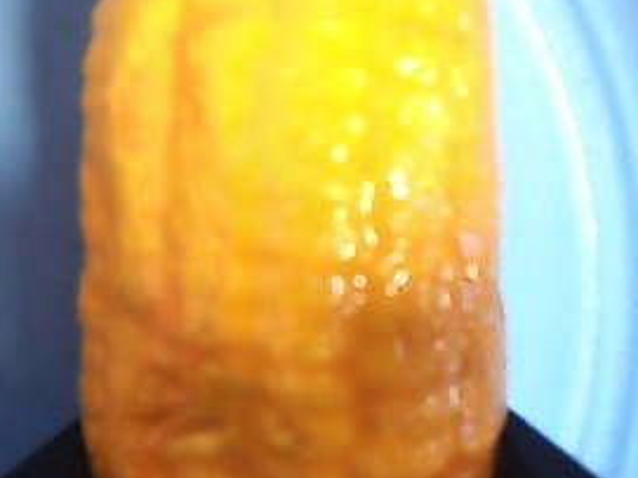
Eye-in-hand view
Of pixel column 391, row 180 and pixel column 610, row 417, which one is farther from the camera?
pixel column 610, row 417
How much more remote from the camera is pixel column 563, row 286 than the corn at column 293, row 300? Roughly is fine.
8 centimetres
I want to know how far pixel column 163, row 5 is from the camera. Roughly is fine.
11 centimetres
From where this photo was taken, how far away is pixel column 568, row 22? Roughly is fine.
18 centimetres
